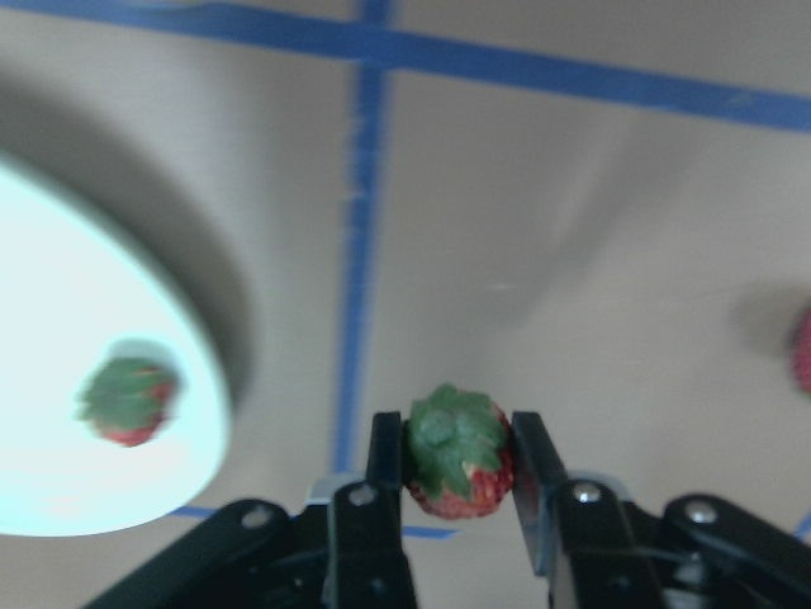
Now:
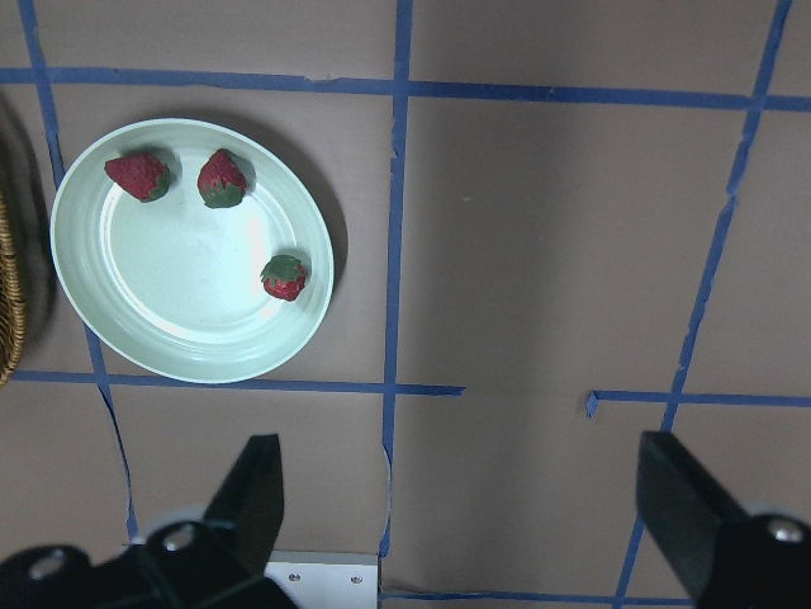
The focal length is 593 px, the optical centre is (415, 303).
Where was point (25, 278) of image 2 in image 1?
out of view
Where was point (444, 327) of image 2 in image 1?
hidden
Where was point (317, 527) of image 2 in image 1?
out of view
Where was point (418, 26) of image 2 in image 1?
out of view
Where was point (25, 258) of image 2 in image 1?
out of view
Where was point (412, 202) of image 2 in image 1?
[391, 284]
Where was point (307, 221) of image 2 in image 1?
[162, 315]
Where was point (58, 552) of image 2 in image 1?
on the gripper
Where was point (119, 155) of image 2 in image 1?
out of view
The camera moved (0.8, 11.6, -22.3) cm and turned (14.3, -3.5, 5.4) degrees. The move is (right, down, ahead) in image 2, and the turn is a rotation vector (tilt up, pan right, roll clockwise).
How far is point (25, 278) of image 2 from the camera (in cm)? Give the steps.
Match in image 1: out of view, so can't triangulate
Depth: about 44.7 cm
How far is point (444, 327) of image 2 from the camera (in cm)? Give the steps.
Match in image 1: hidden, so can't triangulate
Depth: about 46.3 cm
